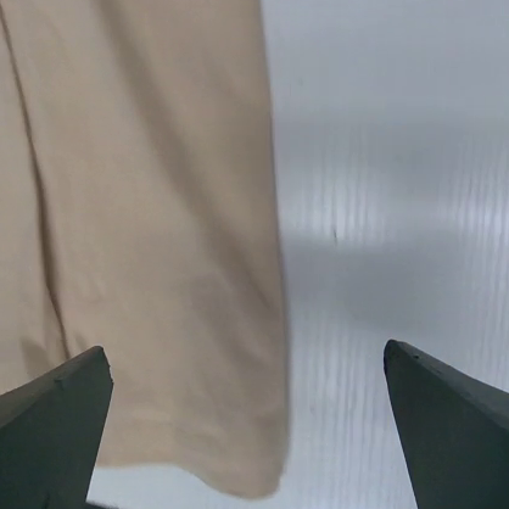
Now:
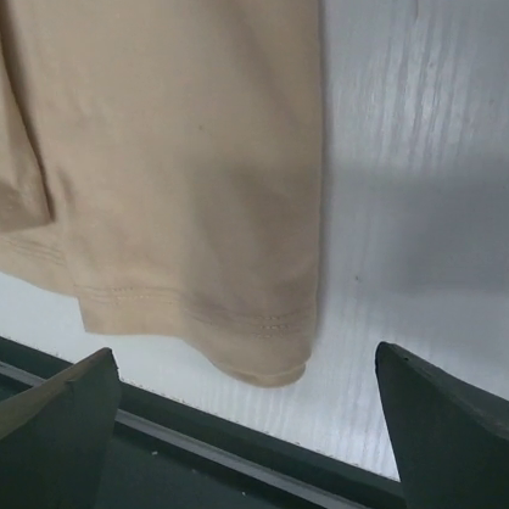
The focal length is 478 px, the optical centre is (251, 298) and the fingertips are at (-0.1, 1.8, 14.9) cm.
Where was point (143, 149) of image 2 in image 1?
[148, 319]
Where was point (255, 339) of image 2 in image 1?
[239, 460]
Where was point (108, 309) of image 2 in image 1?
[115, 445]
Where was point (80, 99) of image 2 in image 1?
[98, 280]
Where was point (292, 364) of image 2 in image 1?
[269, 482]
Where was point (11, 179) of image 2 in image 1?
[41, 341]
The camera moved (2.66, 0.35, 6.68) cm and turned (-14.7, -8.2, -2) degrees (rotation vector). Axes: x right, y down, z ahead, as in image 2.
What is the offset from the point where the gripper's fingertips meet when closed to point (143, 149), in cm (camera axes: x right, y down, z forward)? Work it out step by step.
In image 1: (148, 319)
Lens distortion: small
Corrected for the turn = (148, 319) rotated by (14.7, 8.2, 2) degrees = (218, 193)
Shift in x = 218 - 143 = 75 px
Pixels from centre = 218 - 251 = -33 px
Depth = (focal length × move right - pixels from centre × move ahead) / shift = (478 × 2.66 - (-33) × 6.68) / 75 = (1271.48 - (-220.44)) / 75 = 1491.92 / 75 = 19.9 cm
Right of the camera = (x - centre x) × depth / focal length = (143 - 251) × 19.9 / 478 = -4.5 cm
Down from the camera = (y - centre y) × depth / focal length = (149 - 298) × 19.9 / 478 = -6.2 cm
From the fingertips = (right, down, depth) - fingertips = (-4.5, -6.2, 19.9) - (-0.1, 1.8, 14.9) = (-4.4, -8.0, 5.0) cm
Between the fingers? no
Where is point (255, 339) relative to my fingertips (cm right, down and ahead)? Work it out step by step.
In image 1: (239, 460)
Lens distortion: small
Corrected for the turn = (239, 460) rotated by (14.7, 8.2, 2) degrees = (304, 333)
Shift in x = 304 - 255 = 49 px
Pixels from centre = 304 - 251 = 53 px
Depth = (focal length × move right - pixels from centre × move ahead) / shift = (478 × 2.66 - 53 × 6.68) / 49 = (1271.48 - 354.04) / 49 = 917.44 / 49 = 18.7 cm
Right of the camera = (x - centre x) × depth / focal length = (255 - 251) × 18.7 / 478 = 0.2 cm
Down from the camera = (y - centre y) × depth / focal length = (339 - 298) × 18.7 / 478 = 1.6 cm
From the fingertips = (right, down, depth) - fingertips = (0.2, 1.6, 18.7) - (-0.1, 1.8, 14.9) = (0.3, -0.2, 3.8) cm
Between the fingers? no
